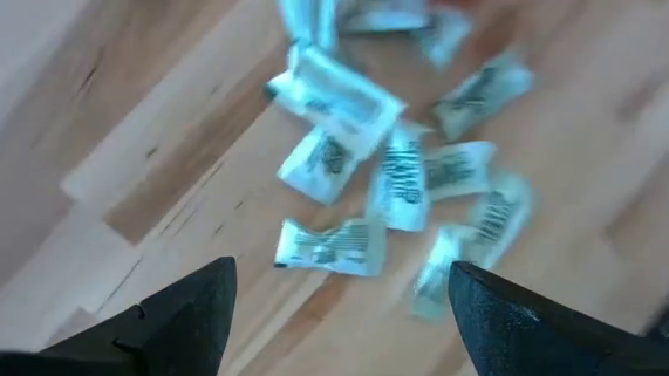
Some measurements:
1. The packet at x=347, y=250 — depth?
The packet at x=347, y=250 sits about 209 millimeters away.
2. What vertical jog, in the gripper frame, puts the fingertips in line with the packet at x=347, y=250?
Move the gripper 35 millimeters down.
